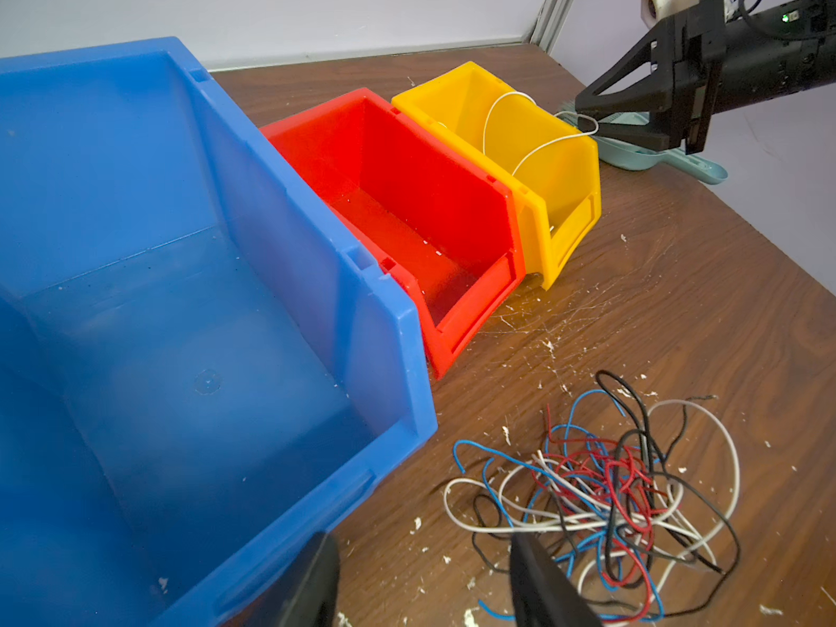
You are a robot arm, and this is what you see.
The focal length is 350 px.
**Relative position in the image: is the red bin at pixel 416,201 right or left of the blue plastic bin at pixel 170,377?**
Right.

**Straight-line from the fingertips, is the yellow bin at pixel 557,184 at most 19 inches away?**
Yes.

**Against the yellow bin at pixel 557,184, is the blue plastic bin at pixel 170,377 farther from or nearer to the camera? Reply farther or closer.**
Closer.

